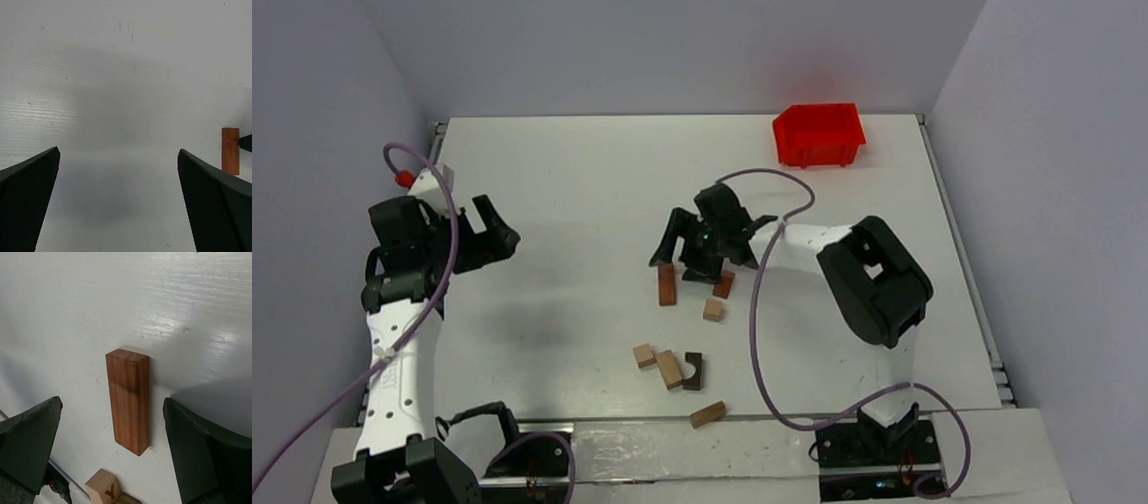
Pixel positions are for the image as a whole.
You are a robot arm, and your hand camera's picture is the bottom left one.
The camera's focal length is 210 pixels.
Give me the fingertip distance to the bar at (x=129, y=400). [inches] 0.5
